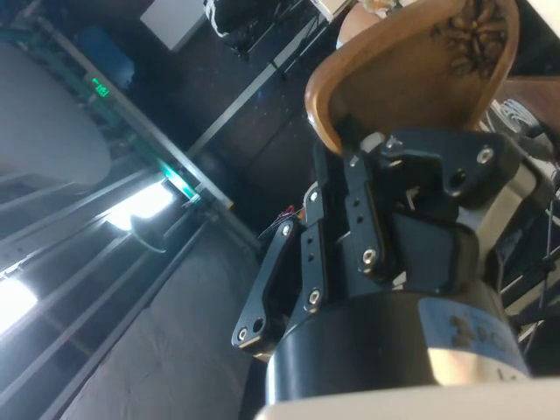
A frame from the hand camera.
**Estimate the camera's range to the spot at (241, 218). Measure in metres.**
Roughly 4.356 metres from the viewpoint.

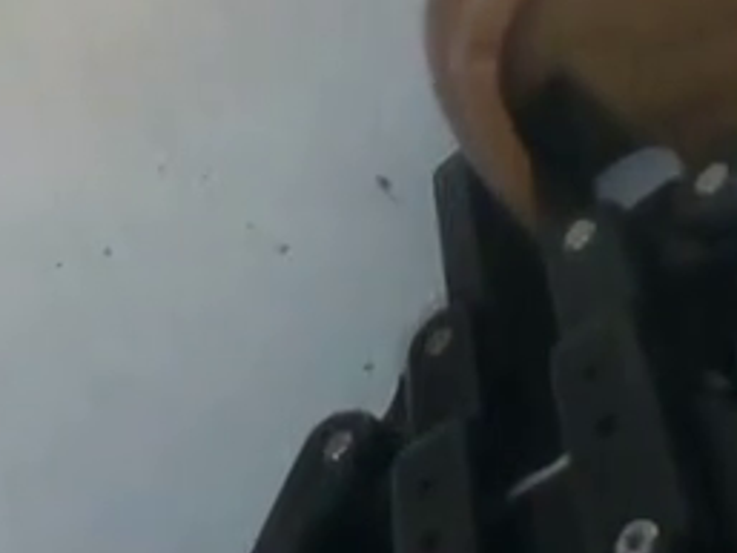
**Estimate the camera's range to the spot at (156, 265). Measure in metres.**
Roughly 0.368 metres from the viewpoint.

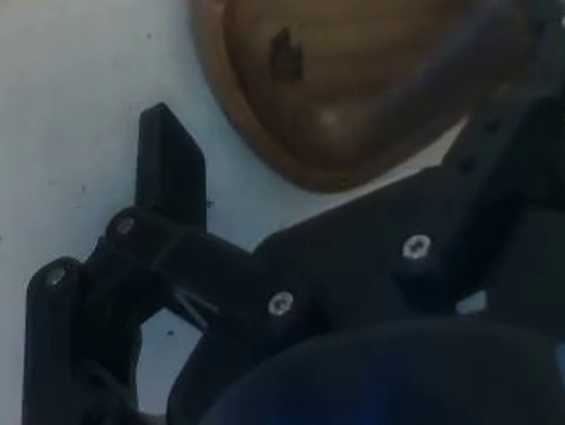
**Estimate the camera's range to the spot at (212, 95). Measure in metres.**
Roughly 0.278 metres from the viewpoint.

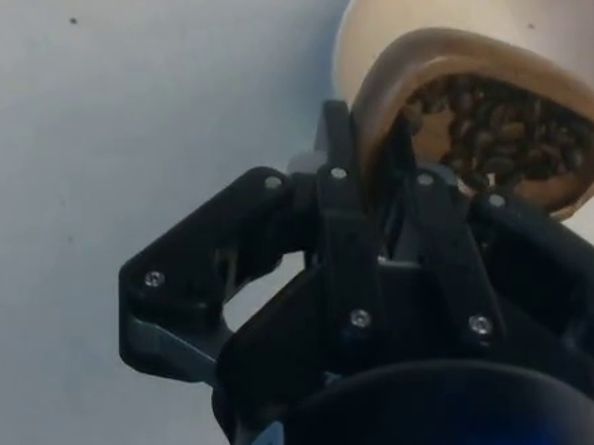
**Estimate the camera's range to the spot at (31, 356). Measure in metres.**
Roughly 0.488 metres from the viewpoint.

